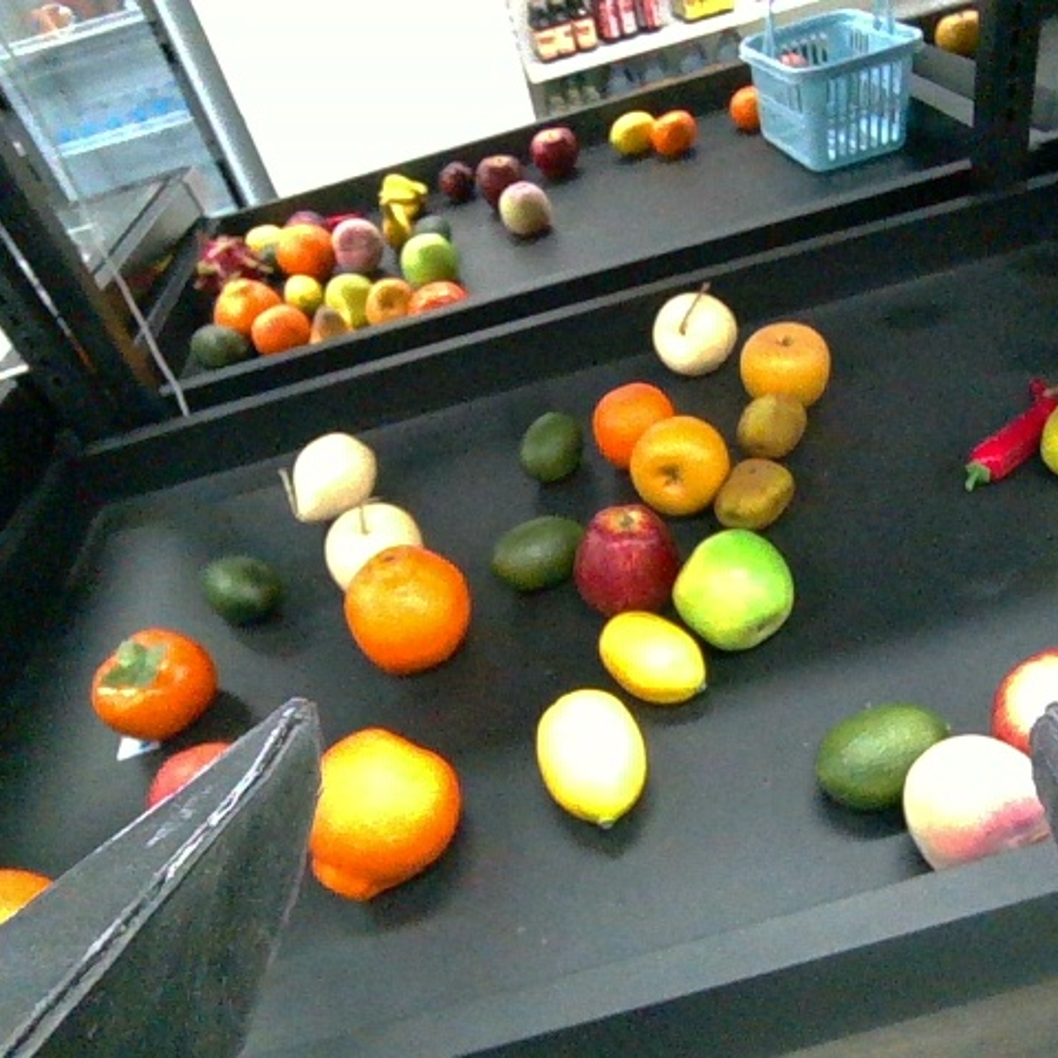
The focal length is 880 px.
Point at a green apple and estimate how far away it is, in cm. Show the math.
Location: (732, 587)
Edges: (693, 632), (777, 547)
Size in pixels = √((777 − 693)² + (632 − 547)²) = 120 px
True size ≈ 8.5 cm
Distance = focal length × true size ÷ size in pixels = 880 × 8.5 ÷ 120 = 62.3 cm
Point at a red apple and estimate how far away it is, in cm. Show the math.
Location: (627, 556)
Edges: (625, 505), (625, 611)
Size in pixels = 611 − 505 = 106 px
True size ≈ 8.0 cm
Distance = focal length × true size ÷ size in pixels = 880 × 8.0 ÷ 106 = 66.4 cm
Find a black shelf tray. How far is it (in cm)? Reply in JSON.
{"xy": [907, 596], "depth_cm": 64.8}
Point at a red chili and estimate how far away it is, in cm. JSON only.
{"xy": [1006, 435], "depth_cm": 72.2}
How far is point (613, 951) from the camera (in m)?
0.500
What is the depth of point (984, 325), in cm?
90.4
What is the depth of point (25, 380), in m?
0.973
